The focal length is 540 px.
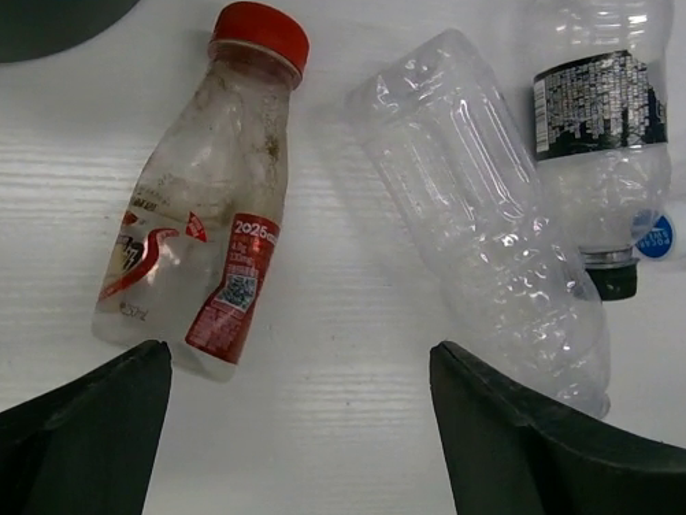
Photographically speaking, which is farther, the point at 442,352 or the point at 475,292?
the point at 475,292

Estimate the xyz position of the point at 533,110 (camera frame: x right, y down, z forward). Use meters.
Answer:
(0.098, -0.076, 0.286)

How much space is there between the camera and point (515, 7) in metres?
0.284

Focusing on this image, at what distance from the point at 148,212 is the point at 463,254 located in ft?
0.447

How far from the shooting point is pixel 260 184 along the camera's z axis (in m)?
0.206

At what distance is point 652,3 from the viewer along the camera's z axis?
24.1 cm

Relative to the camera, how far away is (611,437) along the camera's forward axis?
82 mm

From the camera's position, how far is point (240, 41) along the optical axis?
0.214 m

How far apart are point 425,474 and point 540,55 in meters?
0.216

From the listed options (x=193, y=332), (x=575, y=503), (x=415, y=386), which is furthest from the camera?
(x=415, y=386)

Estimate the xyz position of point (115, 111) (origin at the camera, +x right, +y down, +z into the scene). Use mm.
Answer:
(-98, -63, 231)

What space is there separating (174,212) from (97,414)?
0.111m

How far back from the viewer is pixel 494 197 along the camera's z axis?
8.79 inches

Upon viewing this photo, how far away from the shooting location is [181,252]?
19.8cm

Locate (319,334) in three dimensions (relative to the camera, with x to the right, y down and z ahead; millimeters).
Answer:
(-11, 38, 260)

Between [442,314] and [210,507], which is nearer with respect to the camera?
[210,507]

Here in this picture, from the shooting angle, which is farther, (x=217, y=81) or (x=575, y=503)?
(x=217, y=81)

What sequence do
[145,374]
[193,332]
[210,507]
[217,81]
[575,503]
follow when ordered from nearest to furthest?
[575,503] → [145,374] → [193,332] → [217,81] → [210,507]

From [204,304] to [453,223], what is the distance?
118 millimetres

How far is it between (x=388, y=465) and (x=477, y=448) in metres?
0.179

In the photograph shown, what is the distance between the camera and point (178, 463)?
242 millimetres

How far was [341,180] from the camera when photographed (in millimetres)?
261

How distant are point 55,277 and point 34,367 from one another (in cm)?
4.0
